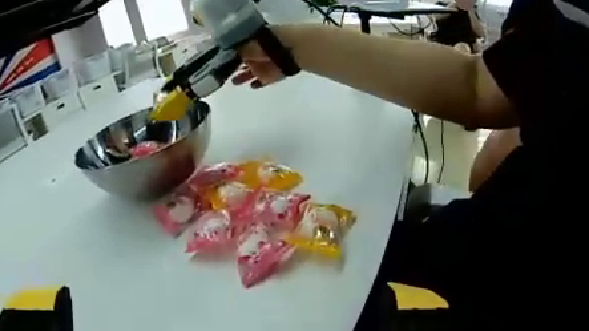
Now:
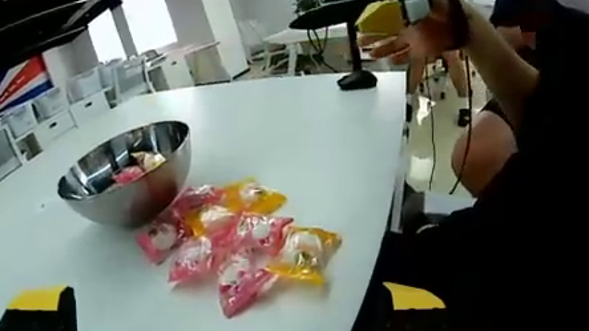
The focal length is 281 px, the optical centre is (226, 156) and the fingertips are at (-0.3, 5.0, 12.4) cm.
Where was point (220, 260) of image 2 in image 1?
[239, 231]
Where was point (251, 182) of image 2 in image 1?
[269, 161]
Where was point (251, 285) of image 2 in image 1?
[271, 255]
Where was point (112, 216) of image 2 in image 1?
[129, 188]
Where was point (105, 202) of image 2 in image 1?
[122, 175]
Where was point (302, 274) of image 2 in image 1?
[320, 246]
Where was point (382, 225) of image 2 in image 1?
[393, 206]
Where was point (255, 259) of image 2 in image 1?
[274, 233]
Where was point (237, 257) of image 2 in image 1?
[256, 228]
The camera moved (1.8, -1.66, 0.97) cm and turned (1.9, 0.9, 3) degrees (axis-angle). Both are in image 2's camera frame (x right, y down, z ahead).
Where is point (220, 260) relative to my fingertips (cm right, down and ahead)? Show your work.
Match in image 1: (239, 231)
Lens distortion: too large to triangulate
Depth ≈ 24.7 cm
Right of the camera ≈ -0.6 cm
Down from the camera ≈ 9.6 cm
From the fingertips = (right, down, depth) - fingertips = (-0.6, 9.6, 24.7) - (-0.3, 5.0, 12.4) = (-0.3, 4.6, 12.3) cm
Between the fingers? no
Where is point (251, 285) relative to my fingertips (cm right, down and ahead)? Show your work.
Match in image 1: (271, 255)
Lens distortion: too large to triangulate
Depth ≈ 21.3 cm
Right of the camera ≈ 2.1 cm
Down from the camera ≈ 10.6 cm
From the fingertips = (right, down, depth) - fingertips = (2.1, 10.6, 21.3) - (-0.3, 5.0, 12.4) = (2.4, 5.6, 8.9) cm
Between the fingers? no
